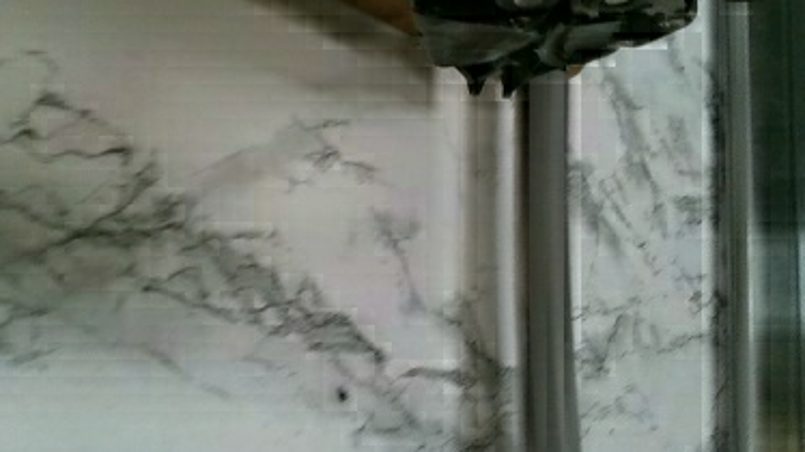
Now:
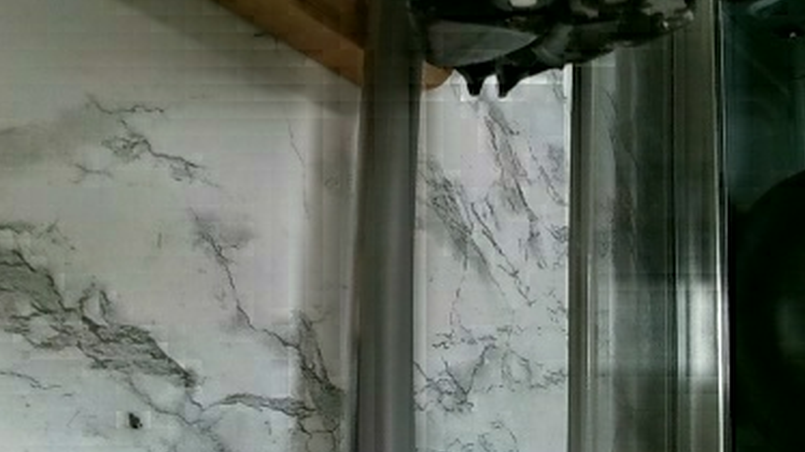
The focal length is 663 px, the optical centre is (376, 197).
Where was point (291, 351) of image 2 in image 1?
[456, 329]
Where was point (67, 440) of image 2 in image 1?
[295, 411]
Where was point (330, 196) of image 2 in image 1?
[481, 187]
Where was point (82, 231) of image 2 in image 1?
[294, 234]
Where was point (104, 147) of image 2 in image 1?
[306, 160]
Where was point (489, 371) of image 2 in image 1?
[622, 339]
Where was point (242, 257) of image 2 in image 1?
[413, 247]
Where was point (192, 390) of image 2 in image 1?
[383, 366]
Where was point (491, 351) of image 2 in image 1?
[623, 320]
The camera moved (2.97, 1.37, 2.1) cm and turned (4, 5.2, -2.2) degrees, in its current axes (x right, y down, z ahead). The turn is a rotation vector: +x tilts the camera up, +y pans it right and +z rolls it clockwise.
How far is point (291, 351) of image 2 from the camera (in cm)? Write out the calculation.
Match in image 1: (456, 329)
Lens distortion: small
Corrected for the turn = (456, 329) rotated by (-4, -5.2, 2.2) degrees = (390, 379)
Parallax in x = 390 − 291 = 99 px
Pixels from centre = 390 − 376 = 14 px
Depth = (focal length × move right − pixels from centre × move ahead) ÷ parallax = (663 × 2.97 − 14 × 2.1) ÷ 99 = (1969.11 − 29.4) ÷ 99 = 1939.71 ÷ 99 = 19.6 cm
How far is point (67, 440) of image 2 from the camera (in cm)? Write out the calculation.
Match in image 1: (295, 411)
Lens distortion: small
Corrected for the turn = (295, 411) rotated by (-4, -5.2, 2.2) degrees = (221, 463)
Parallax in x = 221 − 67 = 154 px
Pixels from centre = 221 − 376 = -155 px
Depth = (focal length × move right − pixels from centre × move ahead) ÷ parallax = (663 × 2.97 − (-155) × 2.1) ÷ 154 = (1969.11 − (-325.5)) ÷ 154 = 2294.61 ÷ 154 = 14.9 cm
